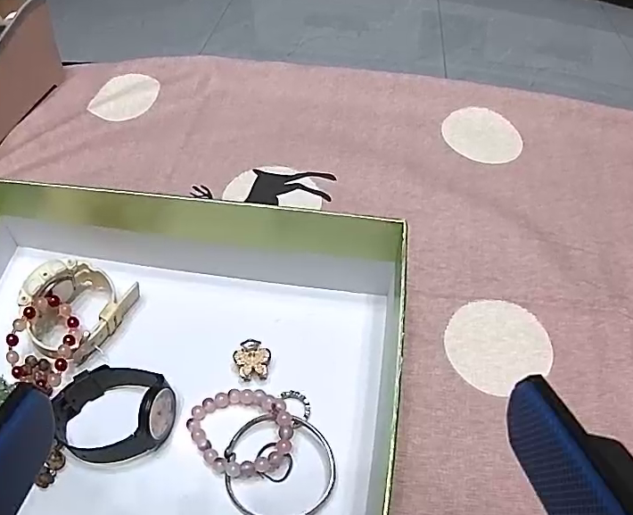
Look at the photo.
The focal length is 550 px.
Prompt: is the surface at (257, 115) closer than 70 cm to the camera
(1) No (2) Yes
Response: (2) Yes

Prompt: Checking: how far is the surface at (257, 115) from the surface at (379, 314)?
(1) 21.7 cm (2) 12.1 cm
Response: (1) 21.7 cm

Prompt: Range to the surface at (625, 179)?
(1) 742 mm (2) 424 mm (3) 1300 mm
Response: (2) 424 mm

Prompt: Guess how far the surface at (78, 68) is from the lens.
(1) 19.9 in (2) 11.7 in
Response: (1) 19.9 in

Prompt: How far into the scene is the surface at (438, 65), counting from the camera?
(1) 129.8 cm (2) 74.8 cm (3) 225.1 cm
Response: (1) 129.8 cm

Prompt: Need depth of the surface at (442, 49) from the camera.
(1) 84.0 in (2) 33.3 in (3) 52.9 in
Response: (3) 52.9 in

